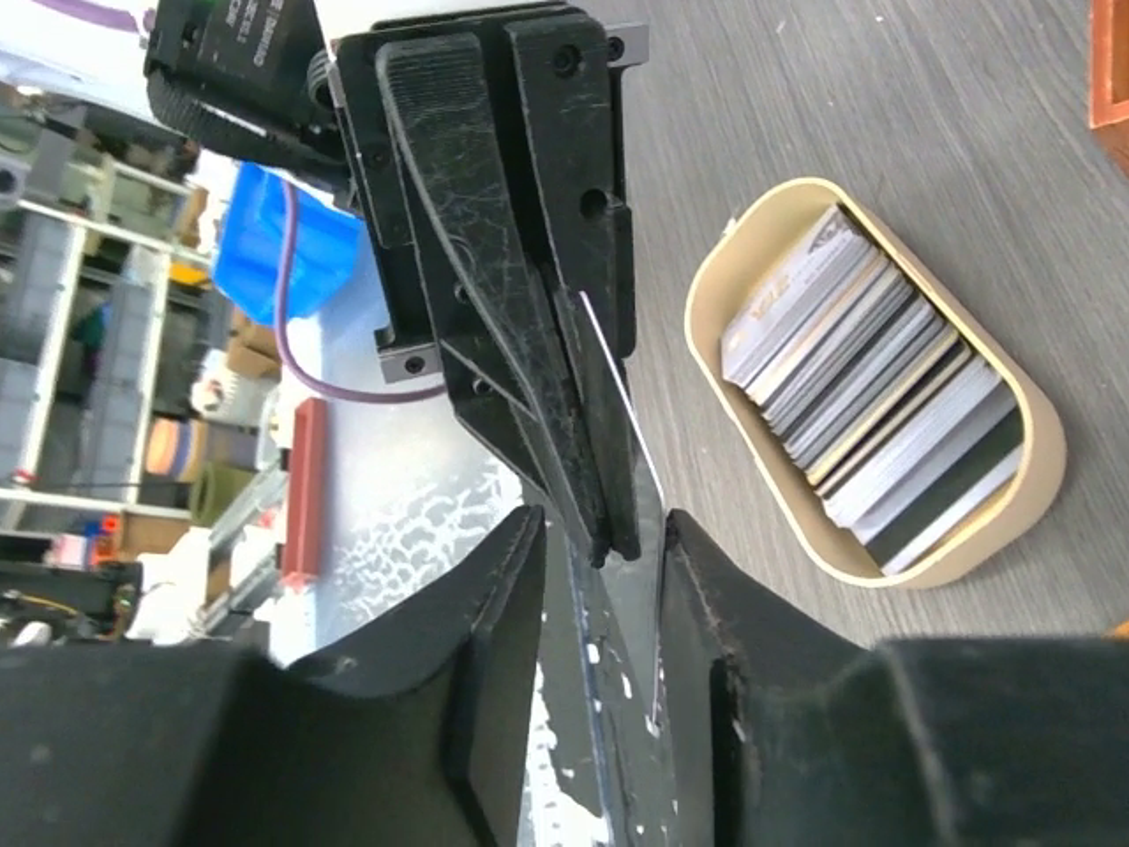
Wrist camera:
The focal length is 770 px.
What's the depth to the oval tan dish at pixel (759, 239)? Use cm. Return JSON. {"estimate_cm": 37.4}
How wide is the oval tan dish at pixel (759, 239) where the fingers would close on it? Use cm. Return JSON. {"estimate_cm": 10.4}
